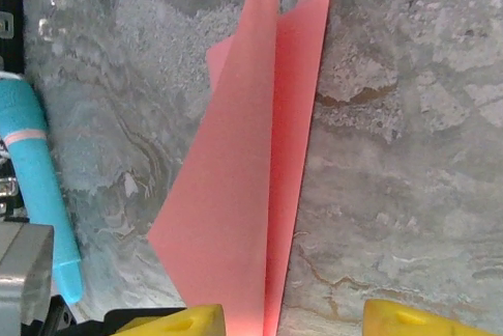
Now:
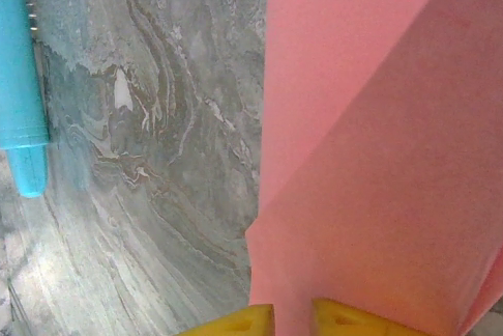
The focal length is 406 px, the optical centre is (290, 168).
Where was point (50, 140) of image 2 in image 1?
[82, 257]
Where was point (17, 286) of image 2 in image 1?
out of view
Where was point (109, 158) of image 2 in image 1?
[128, 233]
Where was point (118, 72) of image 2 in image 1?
[126, 175]
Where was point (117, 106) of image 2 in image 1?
[128, 195]
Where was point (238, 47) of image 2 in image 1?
[182, 126]
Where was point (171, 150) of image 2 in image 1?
[163, 198]
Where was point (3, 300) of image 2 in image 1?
out of view
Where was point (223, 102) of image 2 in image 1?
[181, 154]
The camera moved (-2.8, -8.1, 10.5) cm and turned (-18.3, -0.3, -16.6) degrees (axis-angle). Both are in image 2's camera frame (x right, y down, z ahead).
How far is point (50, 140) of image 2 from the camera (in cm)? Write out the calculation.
Match in image 1: (82, 257)
Lens distortion: small
Corrected for the turn = (82, 257) rotated by (18.3, 0.3, 16.6) degrees = (86, 65)
Disparity in y = 65 - 140 = -75 px
Pixels from centre = 65 - 168 = -103 px
Depth = (focal length * move down - pixels from centre * move ahead) / disparity = (406 * (-8.1) - (-103) * 10.5) / (-75) = (-3288.6 - (-1081.5)) / (-75) = -2207.1 / (-75) = 29.4 cm
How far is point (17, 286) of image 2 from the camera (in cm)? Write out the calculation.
Match in image 1: out of view, so can't triangulate
Depth by eye ≈ 57.4 cm
